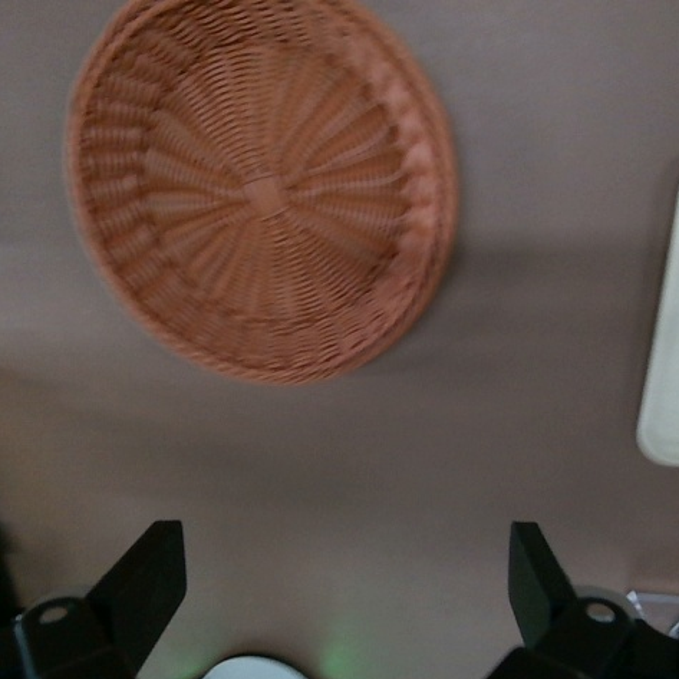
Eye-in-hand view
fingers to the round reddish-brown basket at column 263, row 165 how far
approx. 34.8 cm

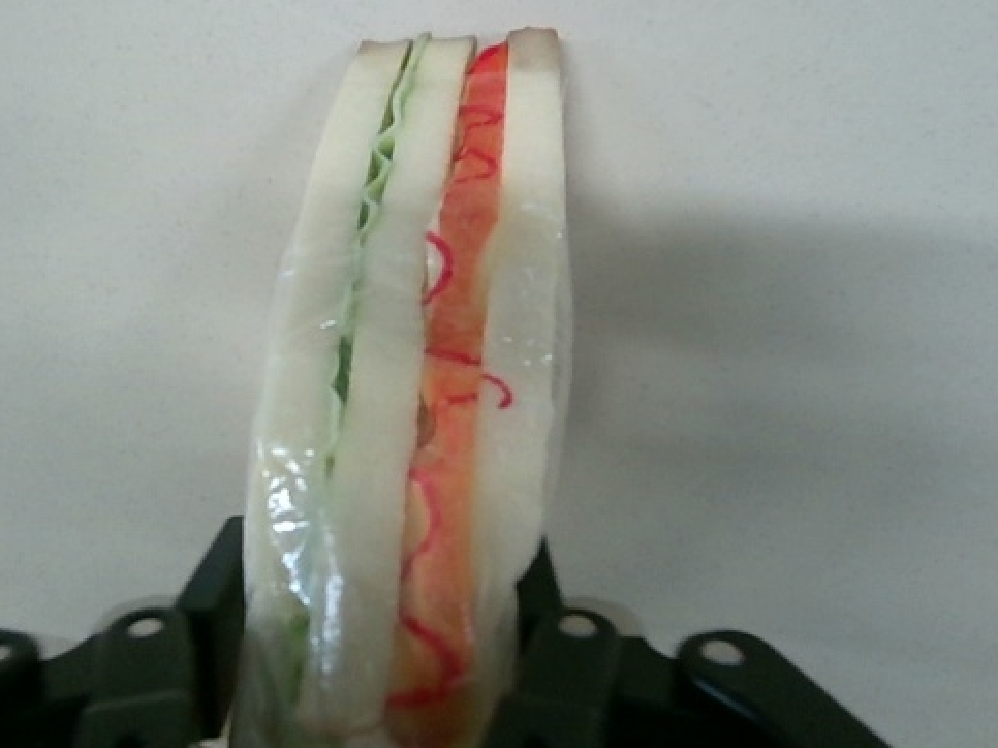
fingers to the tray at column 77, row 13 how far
approx. 14.5 cm

